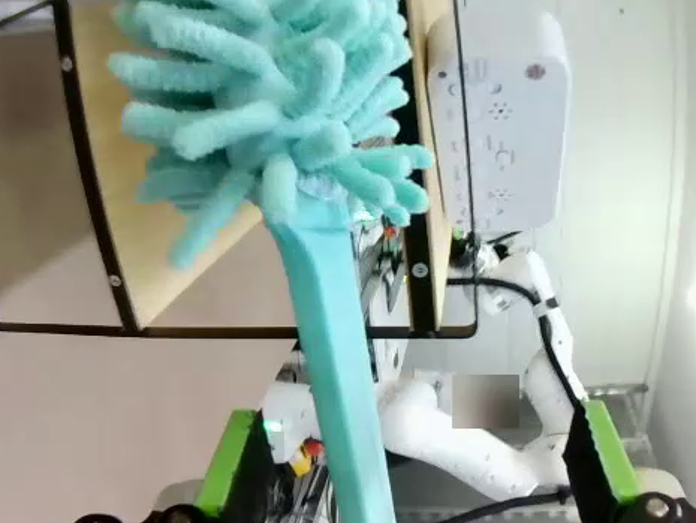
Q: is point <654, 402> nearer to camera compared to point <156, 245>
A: no
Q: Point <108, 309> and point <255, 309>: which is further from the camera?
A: point <255, 309>
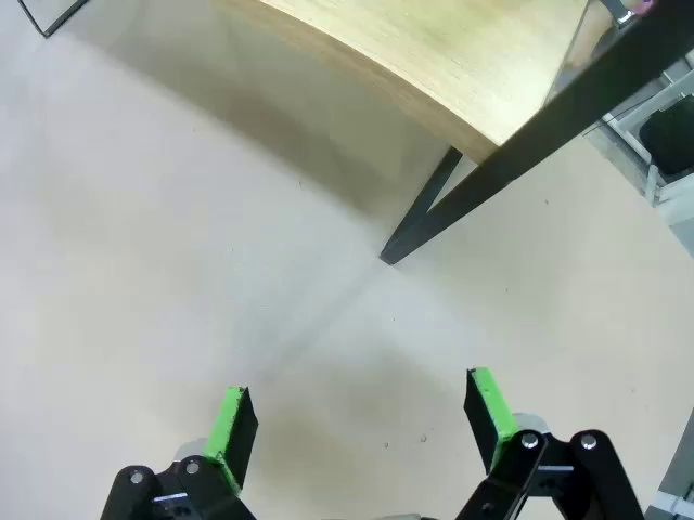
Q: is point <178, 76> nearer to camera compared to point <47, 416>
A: no
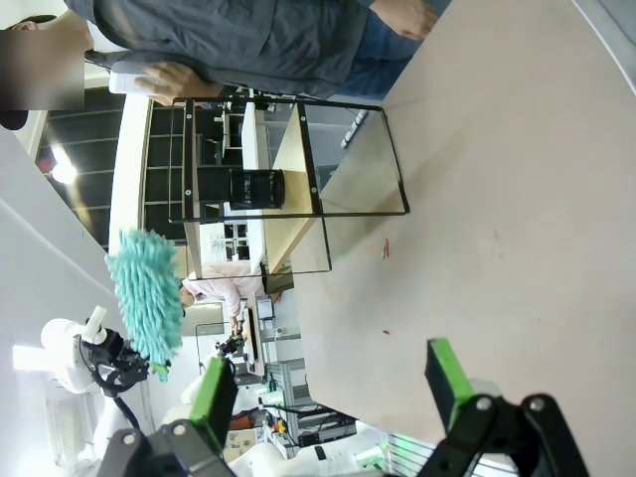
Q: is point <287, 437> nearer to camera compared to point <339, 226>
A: no
